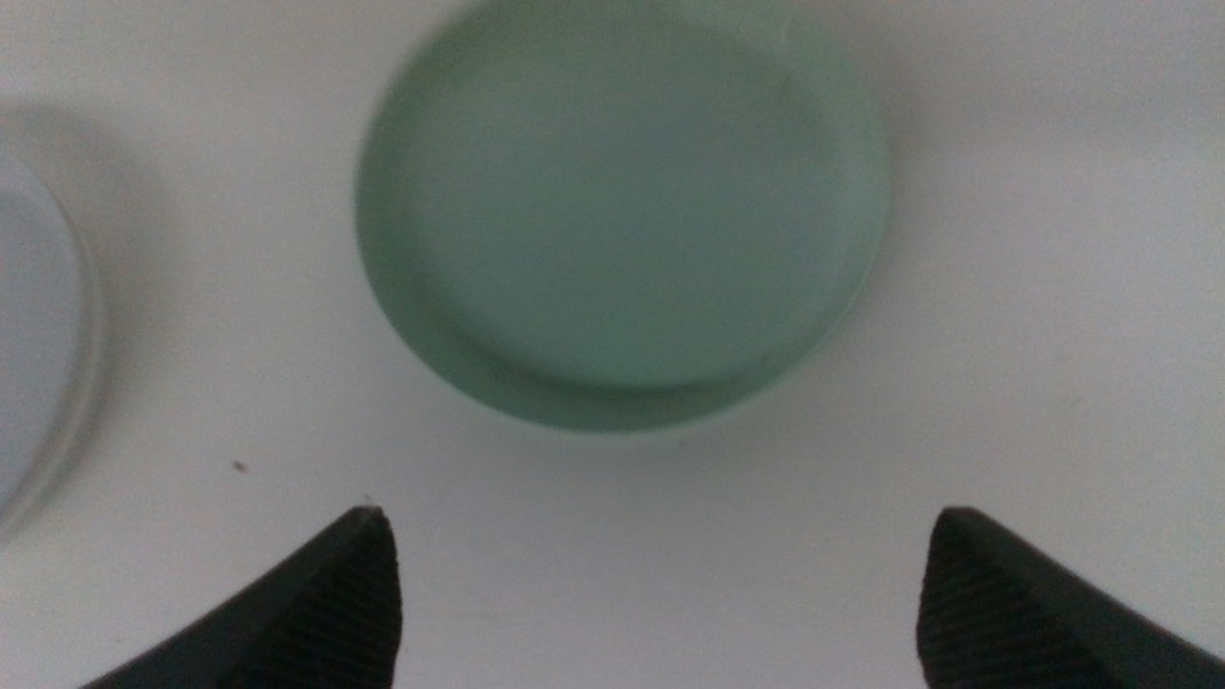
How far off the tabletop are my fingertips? The drop is 17.5 cm.
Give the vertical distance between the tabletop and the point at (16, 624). It's 0.0 cm up.
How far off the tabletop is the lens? The camera is at 29.7 cm.
